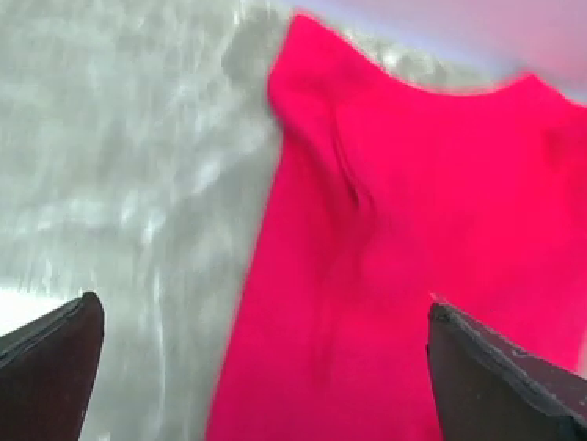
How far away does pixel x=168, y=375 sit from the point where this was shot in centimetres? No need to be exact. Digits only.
32
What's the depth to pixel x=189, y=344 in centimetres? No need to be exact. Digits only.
33
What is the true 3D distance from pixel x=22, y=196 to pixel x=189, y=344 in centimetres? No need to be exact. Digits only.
12
